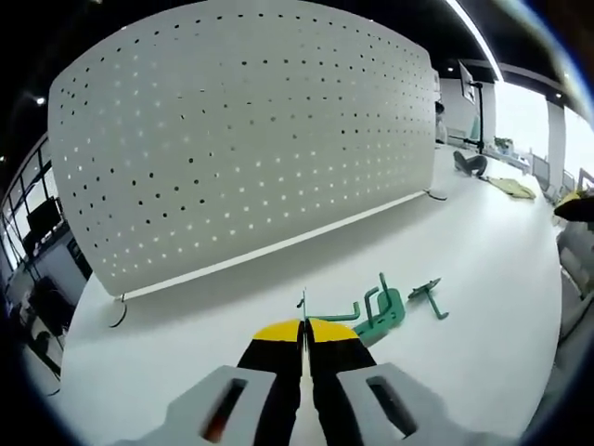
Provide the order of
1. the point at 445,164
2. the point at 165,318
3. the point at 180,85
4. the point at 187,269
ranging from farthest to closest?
the point at 445,164, the point at 187,269, the point at 165,318, the point at 180,85

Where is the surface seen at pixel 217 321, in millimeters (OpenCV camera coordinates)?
(-93, 103, 184)

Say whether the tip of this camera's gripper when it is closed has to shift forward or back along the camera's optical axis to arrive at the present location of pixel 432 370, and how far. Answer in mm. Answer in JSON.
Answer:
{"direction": "back", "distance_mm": 18}

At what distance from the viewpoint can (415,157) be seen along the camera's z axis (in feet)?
1.147

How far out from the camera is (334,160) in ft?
0.882

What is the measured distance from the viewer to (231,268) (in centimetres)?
26.0

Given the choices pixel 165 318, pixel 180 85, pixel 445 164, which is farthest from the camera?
pixel 445 164

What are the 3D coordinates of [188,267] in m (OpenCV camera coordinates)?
(-0.157, 0.055, 0.237)

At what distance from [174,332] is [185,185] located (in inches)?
6.71

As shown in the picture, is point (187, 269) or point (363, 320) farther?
point (187, 269)

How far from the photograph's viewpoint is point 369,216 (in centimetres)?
34.9

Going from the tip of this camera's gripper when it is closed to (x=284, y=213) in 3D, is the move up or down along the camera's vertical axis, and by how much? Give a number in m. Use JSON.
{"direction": "up", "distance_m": 0.070}

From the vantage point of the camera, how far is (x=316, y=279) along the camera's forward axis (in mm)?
230

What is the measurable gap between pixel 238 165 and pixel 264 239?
109 millimetres

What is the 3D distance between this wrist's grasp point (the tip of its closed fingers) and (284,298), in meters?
0.090

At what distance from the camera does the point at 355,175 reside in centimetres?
29.7

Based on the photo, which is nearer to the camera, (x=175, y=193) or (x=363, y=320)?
(x=363, y=320)

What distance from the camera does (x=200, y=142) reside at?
0.598 ft

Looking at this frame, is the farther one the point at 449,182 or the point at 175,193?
the point at 449,182

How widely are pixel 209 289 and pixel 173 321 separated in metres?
0.067

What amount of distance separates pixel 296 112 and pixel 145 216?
0.745 ft

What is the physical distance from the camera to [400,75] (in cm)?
24.7

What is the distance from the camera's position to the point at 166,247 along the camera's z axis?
0.211 m

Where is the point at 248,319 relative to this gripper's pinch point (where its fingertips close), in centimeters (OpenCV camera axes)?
(-5.4, 4.6, 6.2)

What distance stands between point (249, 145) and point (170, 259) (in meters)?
0.181

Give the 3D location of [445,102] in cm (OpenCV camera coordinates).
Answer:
(358.6, -310.4, 313.5)

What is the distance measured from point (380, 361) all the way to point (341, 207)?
0.771ft
